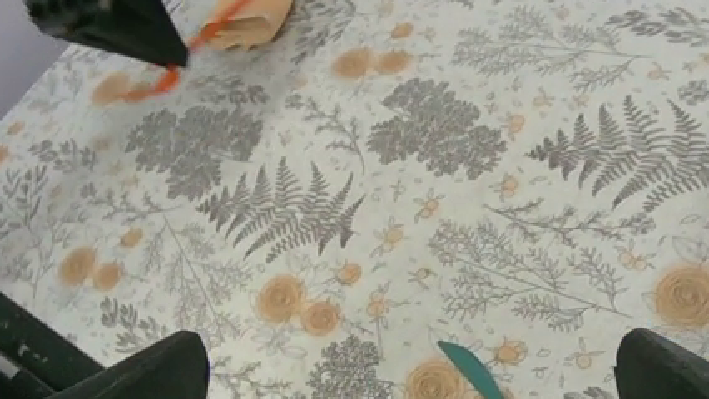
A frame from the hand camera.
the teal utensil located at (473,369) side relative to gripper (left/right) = Right
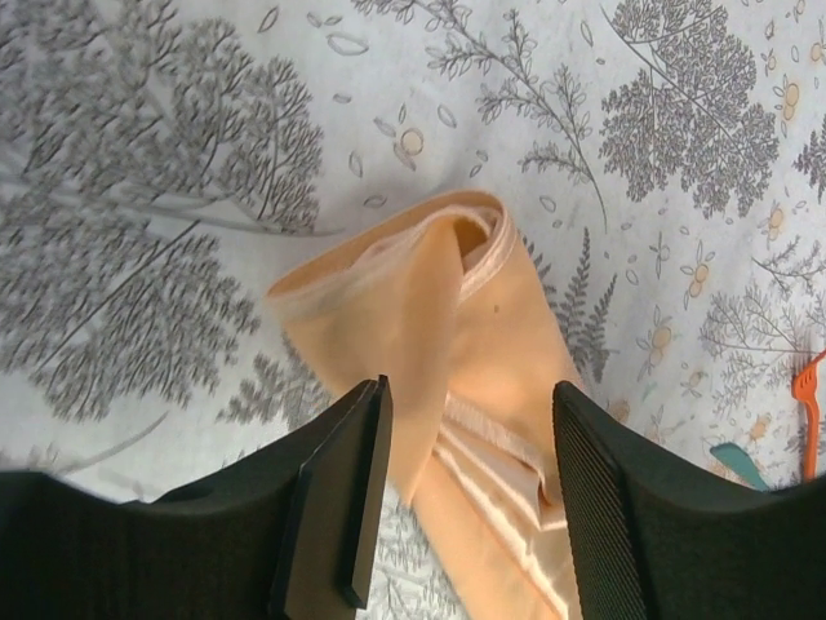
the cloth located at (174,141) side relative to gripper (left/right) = Left
